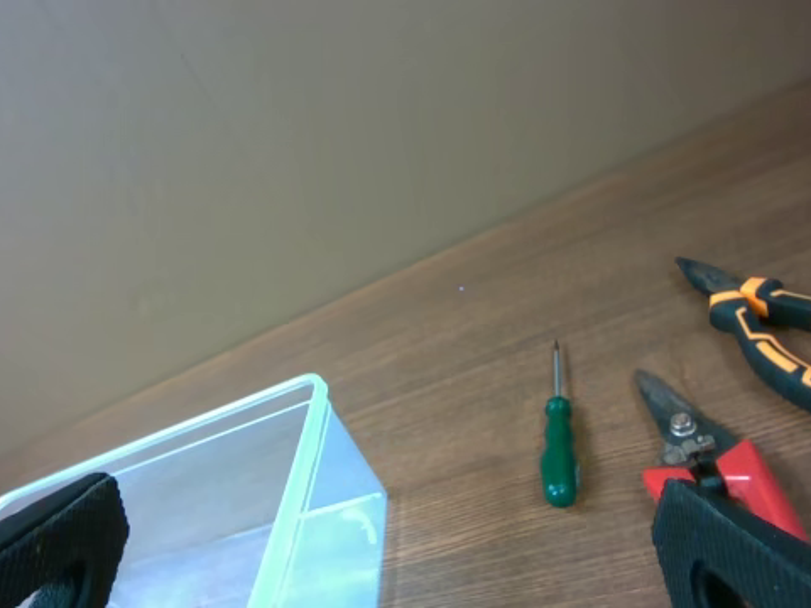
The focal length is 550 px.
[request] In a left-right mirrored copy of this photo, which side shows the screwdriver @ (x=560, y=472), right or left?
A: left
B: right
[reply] A
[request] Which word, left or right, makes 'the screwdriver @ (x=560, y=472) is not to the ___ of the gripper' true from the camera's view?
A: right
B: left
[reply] B
